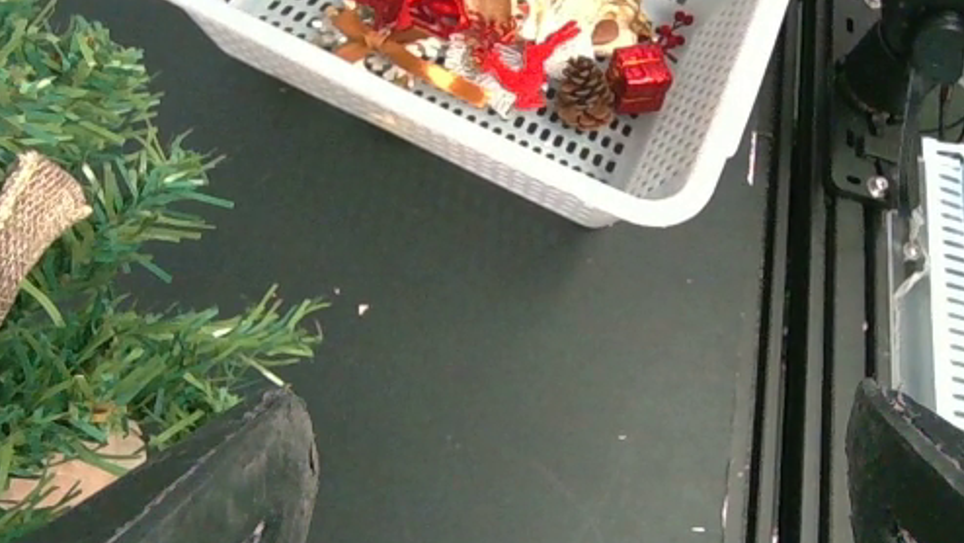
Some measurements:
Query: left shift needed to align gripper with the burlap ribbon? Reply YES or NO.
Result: YES
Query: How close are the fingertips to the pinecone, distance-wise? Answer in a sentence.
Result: Right now, the pinecone is 40.7 centimeters from the gripper tips.
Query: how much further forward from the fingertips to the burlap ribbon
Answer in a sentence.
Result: Ignoring sideways offset, the burlap ribbon is ahead of the fingertips along the tool axis by 6.5 centimeters.
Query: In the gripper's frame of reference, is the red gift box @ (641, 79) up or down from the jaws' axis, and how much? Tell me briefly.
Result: Move 9.3 centimeters down.
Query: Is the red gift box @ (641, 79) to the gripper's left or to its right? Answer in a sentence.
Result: In the photo, the red gift box @ (641, 79) is found to the right of the gripper.
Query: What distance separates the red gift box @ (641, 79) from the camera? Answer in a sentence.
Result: The red gift box @ (641, 79) lies at roughly 49.9 centimeters from the camera.
